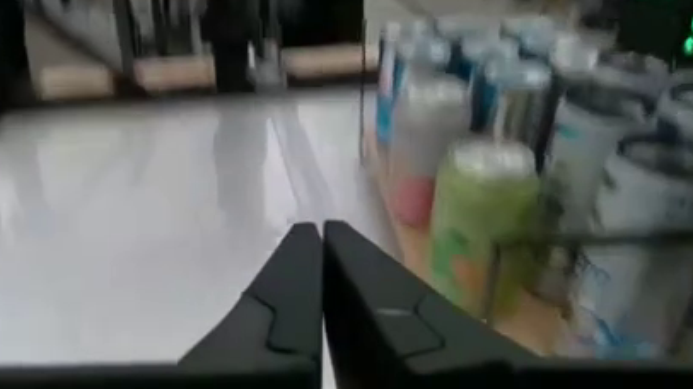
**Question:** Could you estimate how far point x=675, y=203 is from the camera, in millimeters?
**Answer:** 318 millimeters.

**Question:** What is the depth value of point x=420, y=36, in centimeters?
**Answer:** I'd estimate 57.0 centimeters.

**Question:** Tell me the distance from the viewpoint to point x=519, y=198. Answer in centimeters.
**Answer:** It's 37.6 centimeters away.

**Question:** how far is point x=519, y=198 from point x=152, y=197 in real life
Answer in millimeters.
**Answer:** Around 418 millimeters, point to point.

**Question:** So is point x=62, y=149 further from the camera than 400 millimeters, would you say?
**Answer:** yes

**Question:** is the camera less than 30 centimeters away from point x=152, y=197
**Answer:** no

